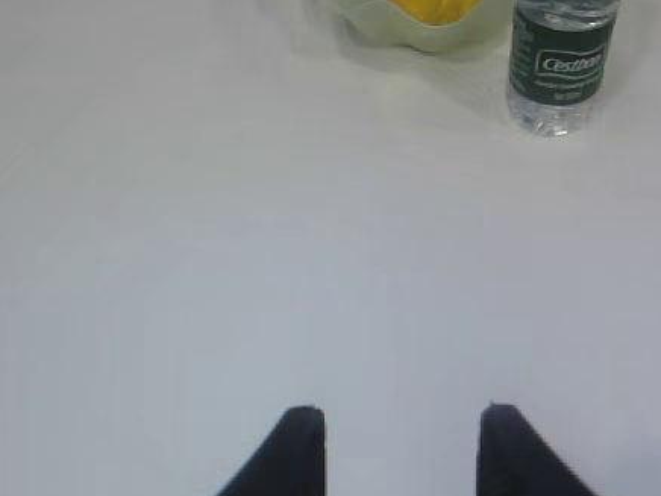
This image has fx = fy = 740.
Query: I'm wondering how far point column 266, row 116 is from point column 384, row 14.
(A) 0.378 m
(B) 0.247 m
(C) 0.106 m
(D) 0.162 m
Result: (C)
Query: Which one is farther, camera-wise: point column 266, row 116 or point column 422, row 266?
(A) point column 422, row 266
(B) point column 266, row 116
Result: (B)
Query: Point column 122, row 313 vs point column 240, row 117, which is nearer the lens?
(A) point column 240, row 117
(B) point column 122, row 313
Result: (B)
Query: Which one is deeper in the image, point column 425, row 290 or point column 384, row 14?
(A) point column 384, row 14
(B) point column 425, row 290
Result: (A)
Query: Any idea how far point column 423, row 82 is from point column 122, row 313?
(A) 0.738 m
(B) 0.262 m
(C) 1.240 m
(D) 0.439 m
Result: (B)
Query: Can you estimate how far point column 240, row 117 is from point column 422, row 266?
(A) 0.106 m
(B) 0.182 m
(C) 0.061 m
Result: (B)
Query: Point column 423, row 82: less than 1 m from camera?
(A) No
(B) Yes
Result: (B)
